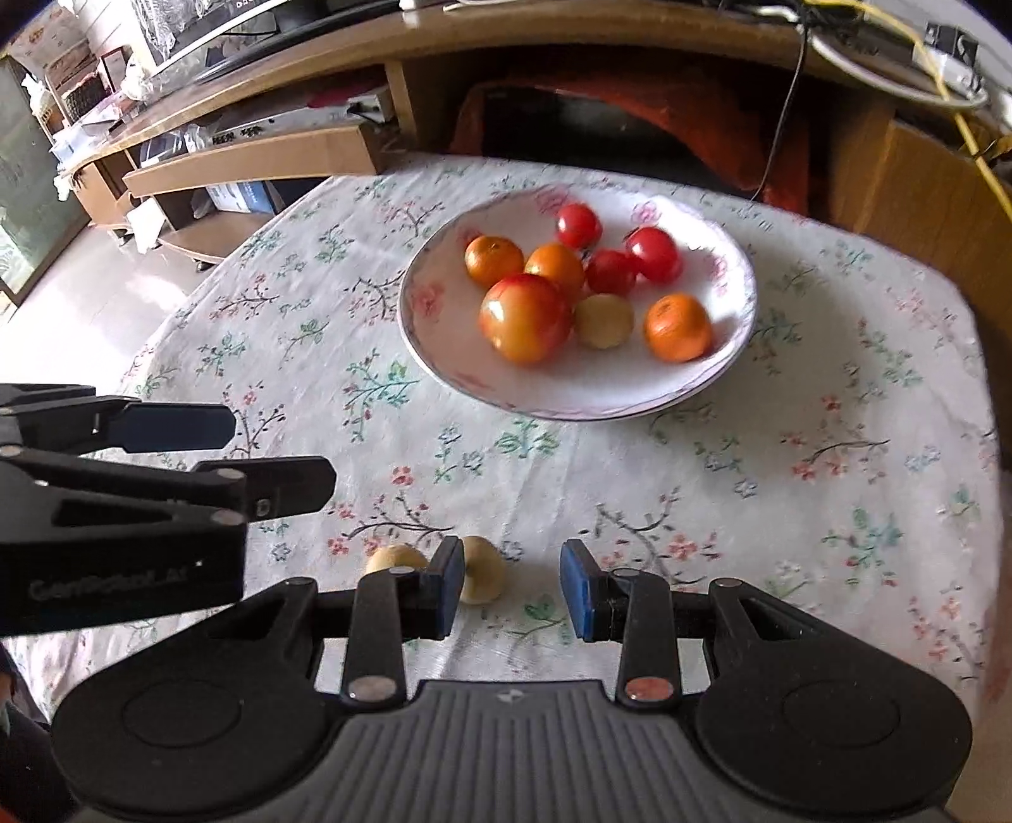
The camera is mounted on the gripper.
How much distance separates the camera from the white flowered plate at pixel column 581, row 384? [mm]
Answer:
approximately 220 mm
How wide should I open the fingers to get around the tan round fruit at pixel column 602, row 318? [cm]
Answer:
approximately 3.0 cm
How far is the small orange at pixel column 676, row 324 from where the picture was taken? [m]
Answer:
approximately 0.197 m
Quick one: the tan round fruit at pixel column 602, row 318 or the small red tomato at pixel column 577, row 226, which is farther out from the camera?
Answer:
the small red tomato
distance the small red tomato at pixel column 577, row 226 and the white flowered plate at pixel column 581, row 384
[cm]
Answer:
approximately 10.6 cm
